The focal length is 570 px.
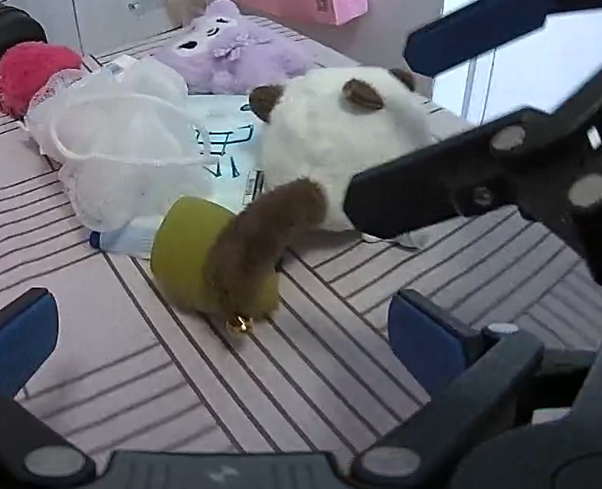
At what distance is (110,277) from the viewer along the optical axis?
0.236 metres

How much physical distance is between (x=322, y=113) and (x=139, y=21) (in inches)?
42.74

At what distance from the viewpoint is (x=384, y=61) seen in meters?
0.930

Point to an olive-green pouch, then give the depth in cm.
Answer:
(197, 254), 20.1 cm

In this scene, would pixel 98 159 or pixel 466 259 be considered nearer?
pixel 98 159

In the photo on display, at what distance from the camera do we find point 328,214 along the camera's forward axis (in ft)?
0.753

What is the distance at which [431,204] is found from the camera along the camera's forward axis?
5.15 inches

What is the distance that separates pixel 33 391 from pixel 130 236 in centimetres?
8.0

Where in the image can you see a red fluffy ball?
(32, 74)

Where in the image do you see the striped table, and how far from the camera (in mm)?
(63,242), 251 mm

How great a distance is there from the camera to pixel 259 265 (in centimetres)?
19.4

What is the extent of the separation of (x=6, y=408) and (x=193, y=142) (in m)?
0.176

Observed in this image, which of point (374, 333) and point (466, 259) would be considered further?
point (466, 259)

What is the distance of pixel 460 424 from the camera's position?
2.92 inches

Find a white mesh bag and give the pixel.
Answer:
(117, 143)

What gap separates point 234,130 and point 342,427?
0.167m

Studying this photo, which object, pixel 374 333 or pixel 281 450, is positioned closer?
pixel 281 450

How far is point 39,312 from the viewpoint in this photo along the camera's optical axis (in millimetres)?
127

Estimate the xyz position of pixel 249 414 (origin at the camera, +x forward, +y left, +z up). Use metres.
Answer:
(0.193, 0.017, -0.059)

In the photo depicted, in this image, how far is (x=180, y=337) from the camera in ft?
0.711

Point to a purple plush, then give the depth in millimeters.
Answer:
(232, 51), 326 millimeters

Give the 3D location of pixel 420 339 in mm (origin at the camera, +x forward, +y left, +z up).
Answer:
(130, -28, -22)
